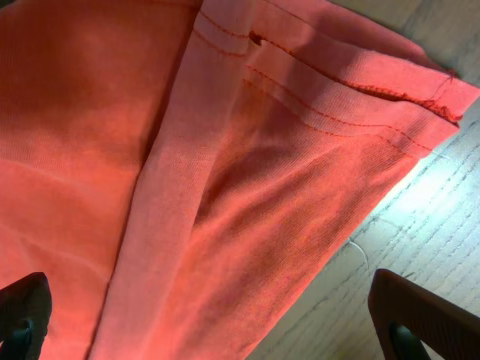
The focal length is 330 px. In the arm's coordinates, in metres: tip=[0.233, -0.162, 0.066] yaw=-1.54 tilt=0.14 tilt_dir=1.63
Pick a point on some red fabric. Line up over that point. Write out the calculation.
Red fabric: pixel (180, 225)
Spot straight below the gripper: (229, 185)
Offset right in the picture: about -0.024 m
Offset up in the picture: about -0.019 m
Picture right, in the arm's axes = (cos(yaw), sin(yaw)) = (cos(-1.54), sin(-1.54)) = (0.031, -1.000)
Picture up, in the arm's axes = (-sin(yaw), cos(yaw)) = (1.000, 0.031)
Move = offset right * picture right + offset up * picture up = -0.024 * (0.031, -1.000) + (-0.019) * (1.000, 0.031) = (-0.020, 0.023) m
Target = tip + move = (0.233, -0.162) + (-0.020, 0.023) = (0.213, -0.139) m
Distance to move = sqrt((-0.020)^2 + 0.023^2) = 0.030 m
Lined up to begin with (within 0.02 m)? 0.030 >= 0.02, so no
